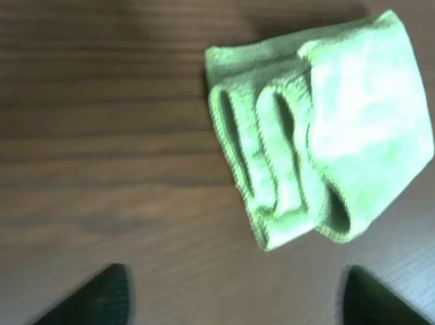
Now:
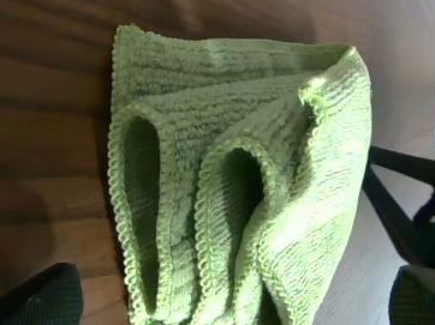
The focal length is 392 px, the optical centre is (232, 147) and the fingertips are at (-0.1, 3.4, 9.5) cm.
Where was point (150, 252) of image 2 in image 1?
[243, 162]
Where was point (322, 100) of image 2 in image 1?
[314, 52]
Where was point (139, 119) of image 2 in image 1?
[222, 91]
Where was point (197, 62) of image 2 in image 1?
[255, 56]
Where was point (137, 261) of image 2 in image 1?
[241, 172]
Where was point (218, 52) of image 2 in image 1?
[270, 46]
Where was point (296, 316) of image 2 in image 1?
[358, 202]
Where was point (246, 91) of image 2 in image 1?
[290, 63]
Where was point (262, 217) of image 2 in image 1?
[295, 128]
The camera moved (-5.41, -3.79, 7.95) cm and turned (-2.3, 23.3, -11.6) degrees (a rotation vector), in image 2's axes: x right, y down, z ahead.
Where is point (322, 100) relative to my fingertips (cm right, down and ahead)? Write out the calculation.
Match in image 1: (314, 52)
Lens distortion: small
With the camera's turn undone = (314, 52) rotated by (2.3, -23.3, 11.6) degrees = (173, 38)
Disparity in x = 173 − 322 = -149 px
Pixels from centre = 173 − 232 = -59 px
Depth = (focal length × move right − pixels from centre × move ahead) / disparity = (392 × (-5.41) − (-59) × 7.95) / (-149) = (-2120.72 − (-469.05)) / (-149) = -1651.67 / (-149) = 11.1 cm
Right of the camera = (x − centre x) × depth / focal length = (322 − 232) × 11.1 / 392 = 2.5 cm
Down from the camera = (y − centre y) × depth / focal length = (100 − 147) × 11.1 / 392 = -1.3 cm
Offset = (right, down, depth) − fingertips = (2.5, -1.3, 11.1) − (-0.1, 3.4, 9.5) = (2.6, -4.7, 1.6) cm
Between the fingers? no
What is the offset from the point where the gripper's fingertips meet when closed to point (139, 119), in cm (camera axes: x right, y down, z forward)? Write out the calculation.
Match in image 1: (222, 91)
Lens distortion: small
With the camera's turn undone = (222, 91) rotated by (2.3, -23.3, 11.6) degrees = (67, 50)
Disparity in x = 67 − 139 = -72 px
Pixels from centre = 67 − 232 = -165 px
Depth = (focal length × move right − pixels from centre × move ahead) / disparity = (392 × (-5.41) − (-165) × 7.95) / (-72) = (-2120.72 − (-1311.75)) / (-72) = -808.97 / (-72) = 11.2 cm
Right of the camera = (x − centre x) × depth / focal length = (139 − 232) × 11.2 / 392 = -2.7 cm
Down from the camera = (y − centre y) × depth / focal length = (119 − 147) × 11.2 / 392 = -0.8 cm
Offset = (right, down, depth) − fingertips = (-2.7, -0.8, 11.2) − (-0.1, 3.4, 9.5) = (-2.6, -4.2, 1.7) cm
Between the fingers? no
